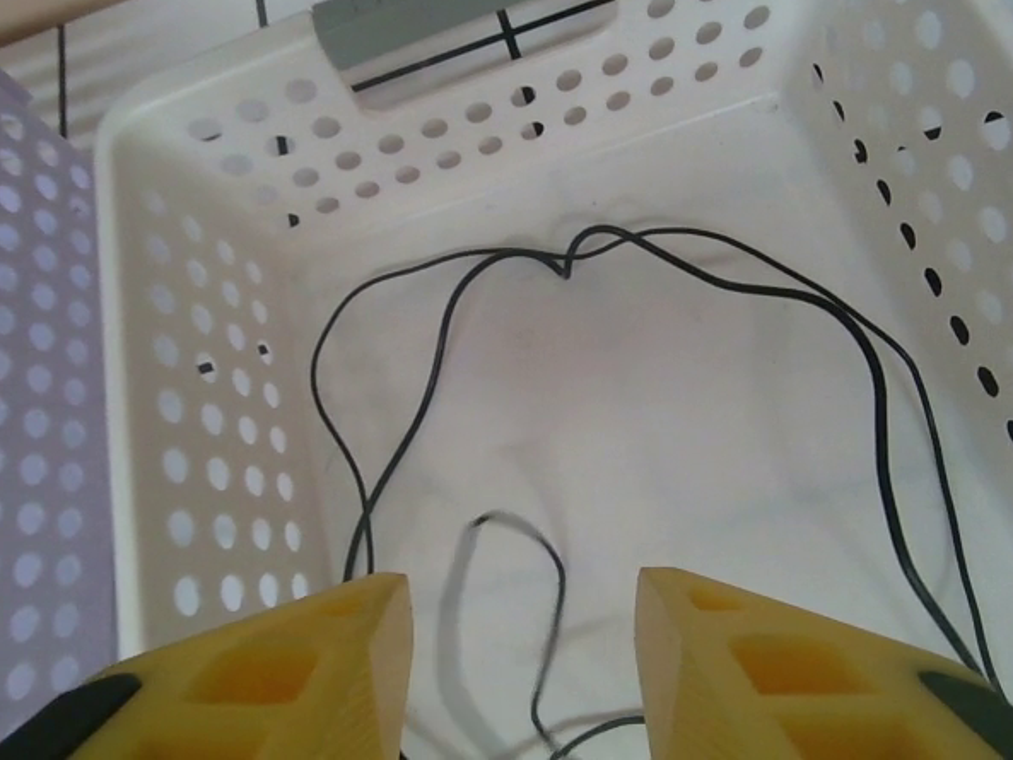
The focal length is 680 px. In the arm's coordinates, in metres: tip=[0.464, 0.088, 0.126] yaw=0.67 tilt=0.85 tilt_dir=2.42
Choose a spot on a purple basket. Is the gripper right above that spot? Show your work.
Purple basket: at (36, 542)
Going straight down, the gripper lands at: (598, 611)
Offset right in the image: about -0.158 m
Offset up in the image: about 0.021 m
Image right, in the arm's axes = (cos(yaw), sin(yaw)) = (cos(0.67), sin(0.67)) = (0.784, 0.621)
Image up, in the arm's axes = (-sin(yaw), cos(yaw)) = (-0.621, 0.784)
Move = offset right * image right + offset up * image up = -0.158 * (0.784, 0.621) + 0.021 * (-0.621, 0.784) = (-0.137, -0.082) m
Target = tip + move = (0.464, 0.088) + (-0.137, -0.082) = (0.327, 0.006) m
Length of the move = sqrt((-0.137)^2 + (-0.082)^2) = 0.160 m
Lined up (within 0.02 m)? 0.160 >= 0.02, so no
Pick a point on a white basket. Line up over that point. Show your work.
White basket: at (667, 419)
Going straight down, the gripper lands at: (598, 611)
Offset right in the image: about 0.025 m
Offset up in the image: about 0.054 m
Image right, in the arm's axes = (cos(yaw), sin(yaw)) = (cos(0.67), sin(0.67)) = (0.784, 0.621)
Image up, in the arm's axes = (-sin(yaw), cos(yaw)) = (-0.621, 0.784)
Move = offset right * image right + offset up * image up = 0.025 * (0.784, 0.621) + 0.054 * (-0.621, 0.784) = (-0.014, 0.058) m
Target = tip + move = (0.464, 0.088) + (-0.014, 0.058) = (0.450, 0.146) m
Length of the move = sqrt((-0.014)^2 + 0.058^2) = 0.060 m
Lined up to begin with (within 0.02 m)? 0.060 >= 0.02, so no
